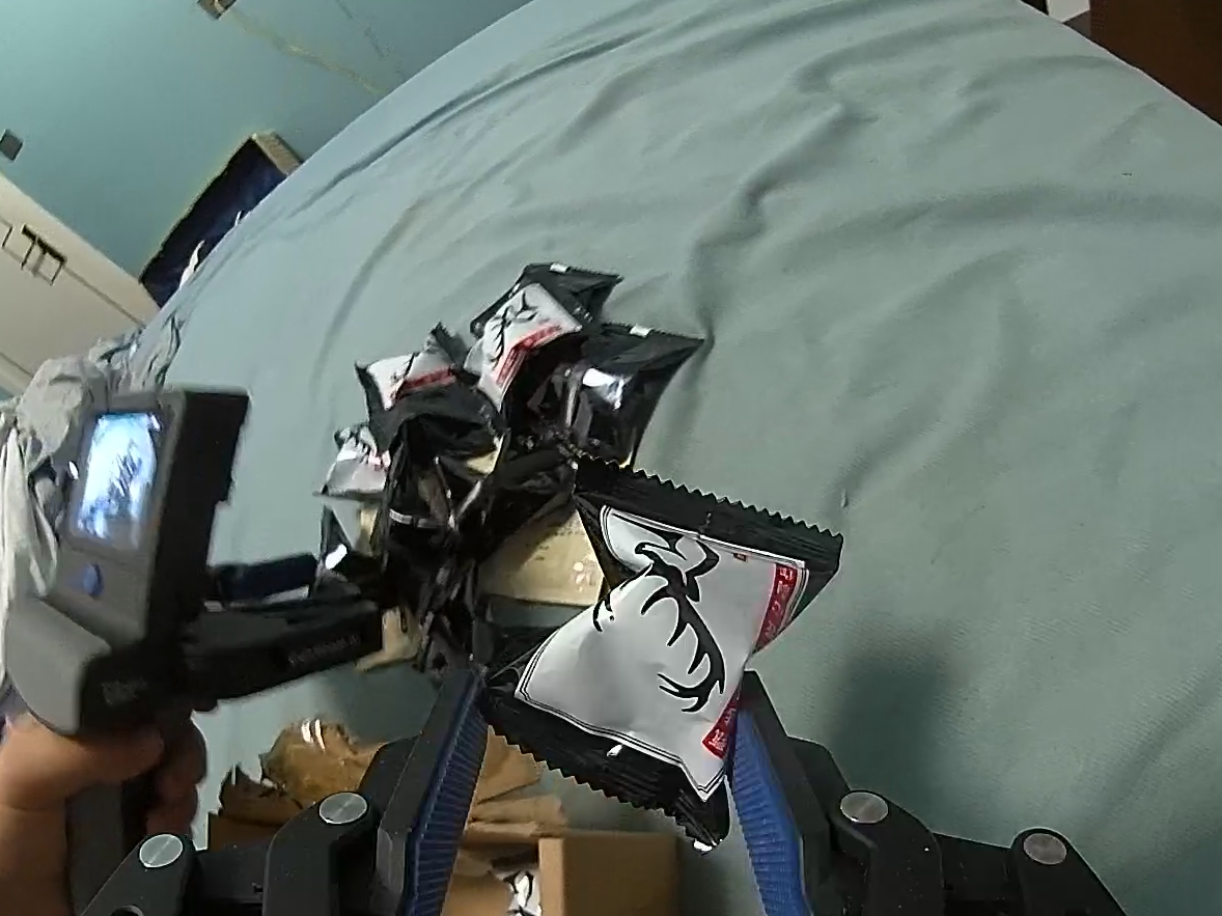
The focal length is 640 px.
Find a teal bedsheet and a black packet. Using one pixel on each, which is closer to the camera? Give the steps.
Teal bedsheet: at (1095, 394), depth: about 17.4 cm
Black packet: at (629, 699), depth: about 10.9 cm
Compare the depths: 10.9 < 17.4
Closer to the camera: black packet
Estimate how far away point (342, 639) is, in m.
0.22
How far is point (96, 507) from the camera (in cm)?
17.0
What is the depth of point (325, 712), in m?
0.30
